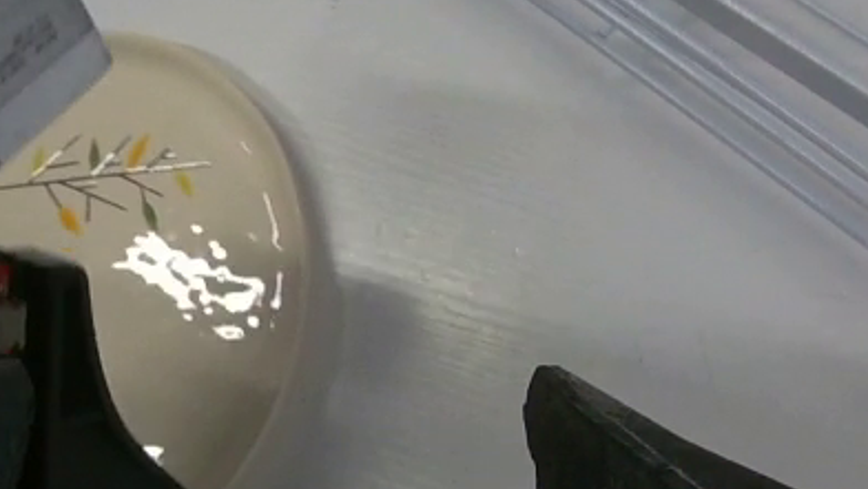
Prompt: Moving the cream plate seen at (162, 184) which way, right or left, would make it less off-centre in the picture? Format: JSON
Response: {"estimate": "right"}

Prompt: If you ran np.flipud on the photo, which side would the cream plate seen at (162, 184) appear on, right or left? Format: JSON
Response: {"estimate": "left"}

